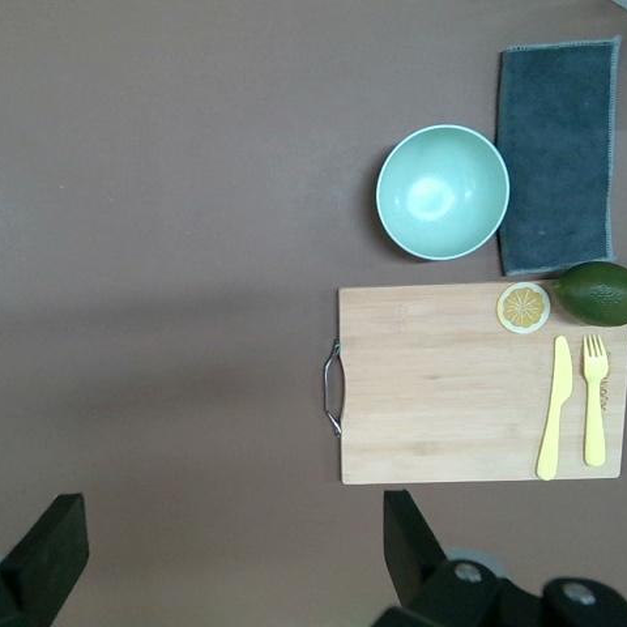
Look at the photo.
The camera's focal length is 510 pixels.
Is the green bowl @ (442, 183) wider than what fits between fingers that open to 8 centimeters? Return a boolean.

true

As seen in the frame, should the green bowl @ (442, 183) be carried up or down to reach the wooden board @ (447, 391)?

down

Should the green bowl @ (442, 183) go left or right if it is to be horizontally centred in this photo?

left

